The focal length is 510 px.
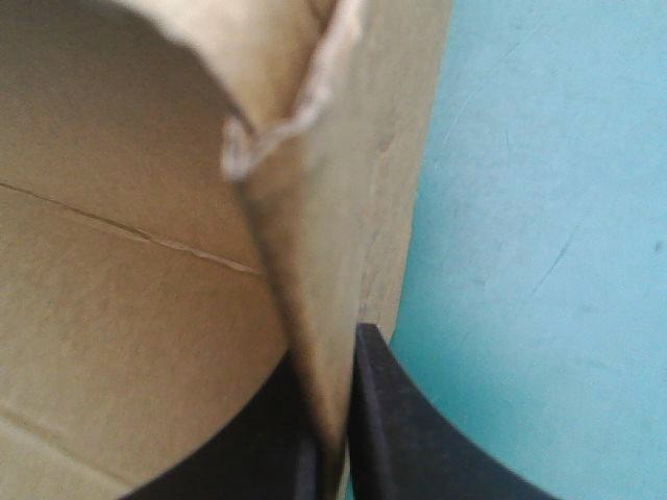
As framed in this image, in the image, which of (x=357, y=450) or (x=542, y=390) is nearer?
(x=357, y=450)

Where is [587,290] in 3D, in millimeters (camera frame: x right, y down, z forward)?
(108, 27, 221)

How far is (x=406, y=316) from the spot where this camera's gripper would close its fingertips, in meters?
0.116

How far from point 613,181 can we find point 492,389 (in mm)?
105

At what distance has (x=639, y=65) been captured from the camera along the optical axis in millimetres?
236

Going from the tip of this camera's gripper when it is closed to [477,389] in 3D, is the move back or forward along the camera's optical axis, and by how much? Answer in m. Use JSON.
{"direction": "forward", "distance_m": 0.100}

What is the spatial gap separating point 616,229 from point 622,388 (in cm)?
6.6

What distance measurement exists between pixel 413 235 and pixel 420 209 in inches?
0.51

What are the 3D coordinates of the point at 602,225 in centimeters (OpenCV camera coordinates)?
(11.7, 0.0, 22.6)

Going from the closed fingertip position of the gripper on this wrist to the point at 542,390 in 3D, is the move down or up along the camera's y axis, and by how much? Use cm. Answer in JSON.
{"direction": "down", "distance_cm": 3.6}

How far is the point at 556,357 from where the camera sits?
0.218 metres

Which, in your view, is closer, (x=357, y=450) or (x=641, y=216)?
(x=357, y=450)

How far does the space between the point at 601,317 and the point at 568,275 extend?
0.021m

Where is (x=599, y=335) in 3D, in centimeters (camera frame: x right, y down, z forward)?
(11.1, 4.6, 21.6)

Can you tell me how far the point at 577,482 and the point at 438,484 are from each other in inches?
7.21

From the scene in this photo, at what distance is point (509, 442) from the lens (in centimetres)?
21.6

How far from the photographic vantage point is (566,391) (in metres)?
0.214

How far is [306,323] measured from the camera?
83mm

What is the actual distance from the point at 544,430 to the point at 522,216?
0.297 ft

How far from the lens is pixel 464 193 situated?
0.784 feet

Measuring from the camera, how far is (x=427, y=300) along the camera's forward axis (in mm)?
232

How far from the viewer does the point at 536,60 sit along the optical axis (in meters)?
0.245

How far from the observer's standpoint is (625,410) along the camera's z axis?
20.9 cm

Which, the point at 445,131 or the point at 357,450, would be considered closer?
the point at 357,450

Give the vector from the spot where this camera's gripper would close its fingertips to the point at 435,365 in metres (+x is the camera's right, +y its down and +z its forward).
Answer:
(0.044, 0.029, 0.105)
